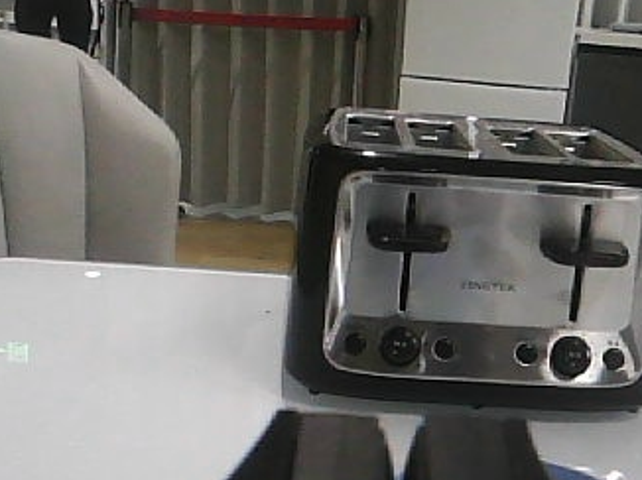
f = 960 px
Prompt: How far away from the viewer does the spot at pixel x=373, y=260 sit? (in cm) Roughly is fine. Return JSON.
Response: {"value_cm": 64}

